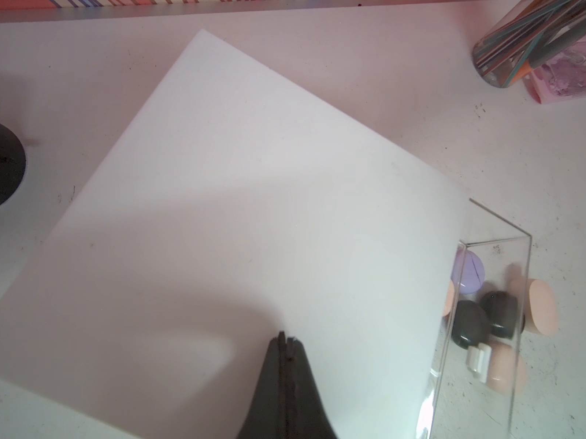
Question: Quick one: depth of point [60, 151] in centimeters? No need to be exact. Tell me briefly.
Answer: 22 cm from the camera.

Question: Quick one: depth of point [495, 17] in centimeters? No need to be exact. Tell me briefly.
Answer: 44 cm from the camera.

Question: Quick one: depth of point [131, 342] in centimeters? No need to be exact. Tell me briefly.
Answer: 9 cm from the camera.

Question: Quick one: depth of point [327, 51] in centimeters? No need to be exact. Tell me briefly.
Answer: 33 cm from the camera.

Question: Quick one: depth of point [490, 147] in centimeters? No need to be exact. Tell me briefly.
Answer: 37 cm from the camera.

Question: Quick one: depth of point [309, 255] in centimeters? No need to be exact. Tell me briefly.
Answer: 11 cm from the camera.

